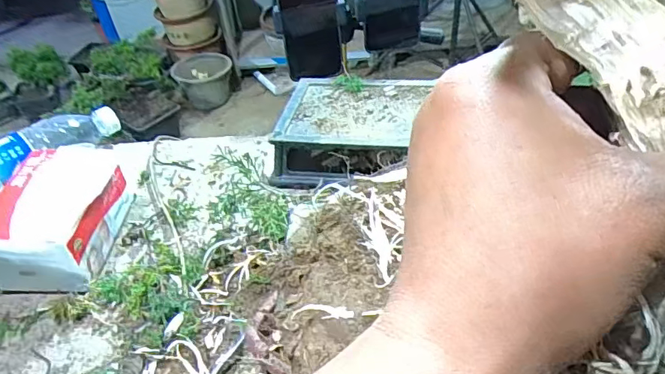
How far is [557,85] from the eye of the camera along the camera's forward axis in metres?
0.162

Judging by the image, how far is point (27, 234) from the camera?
0.407 metres

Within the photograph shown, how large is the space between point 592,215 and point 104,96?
1.592 meters

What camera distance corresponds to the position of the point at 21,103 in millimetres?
1668

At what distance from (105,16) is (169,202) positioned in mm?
1687

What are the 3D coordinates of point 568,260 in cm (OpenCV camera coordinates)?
(6.0, 1.9, 12.7)

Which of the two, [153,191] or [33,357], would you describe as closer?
[33,357]

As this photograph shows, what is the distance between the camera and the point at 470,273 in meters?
0.133

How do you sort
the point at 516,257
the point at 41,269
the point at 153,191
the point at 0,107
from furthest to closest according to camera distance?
the point at 0,107 → the point at 153,191 → the point at 41,269 → the point at 516,257

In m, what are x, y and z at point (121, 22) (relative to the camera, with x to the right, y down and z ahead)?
(-0.803, -0.624, 1.910)

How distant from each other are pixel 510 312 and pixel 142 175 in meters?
0.497

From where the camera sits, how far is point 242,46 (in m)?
1.855

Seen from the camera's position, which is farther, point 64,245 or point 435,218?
point 64,245

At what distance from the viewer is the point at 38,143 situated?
1.745ft

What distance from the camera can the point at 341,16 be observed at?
660 mm

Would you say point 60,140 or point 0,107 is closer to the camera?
point 60,140

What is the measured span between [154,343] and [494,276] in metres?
0.339

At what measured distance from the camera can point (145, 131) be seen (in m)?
1.476

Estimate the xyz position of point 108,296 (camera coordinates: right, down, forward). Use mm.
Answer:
(-196, 95, 439)

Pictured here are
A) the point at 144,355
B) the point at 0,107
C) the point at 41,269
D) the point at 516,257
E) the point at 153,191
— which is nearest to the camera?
the point at 516,257

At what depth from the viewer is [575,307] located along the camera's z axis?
12.7 cm

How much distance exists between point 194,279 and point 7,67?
1.723 meters

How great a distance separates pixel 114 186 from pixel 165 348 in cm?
17.4
